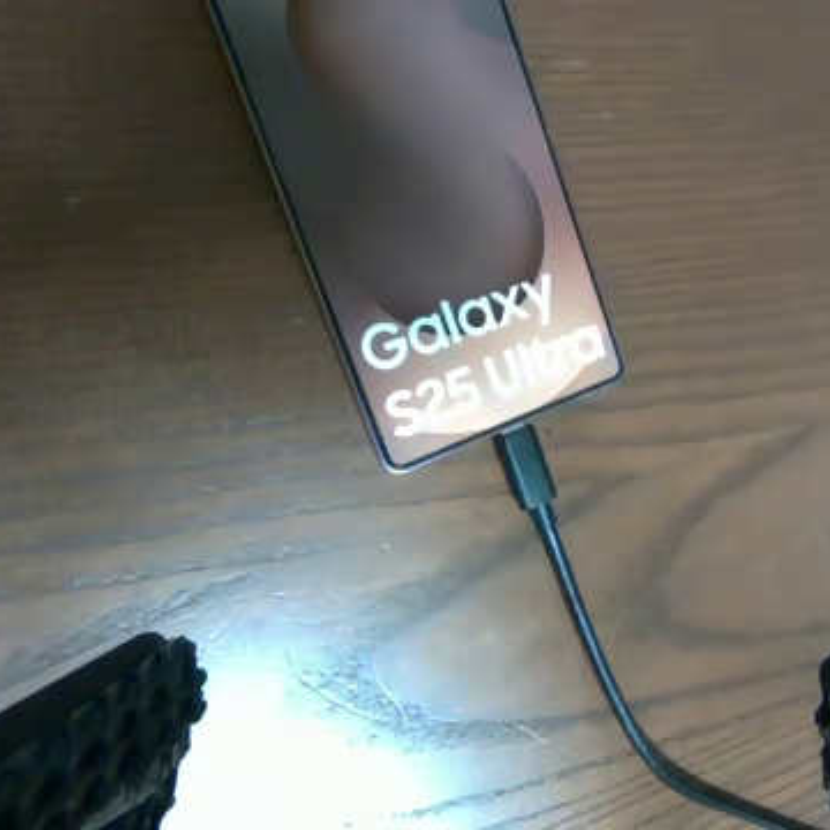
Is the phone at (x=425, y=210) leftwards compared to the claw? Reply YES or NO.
YES
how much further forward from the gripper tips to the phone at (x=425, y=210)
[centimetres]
I'd say 13.3 cm.
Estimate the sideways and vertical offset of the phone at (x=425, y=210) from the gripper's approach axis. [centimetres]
Move the gripper 2.2 cm to the left and 3.3 cm up.
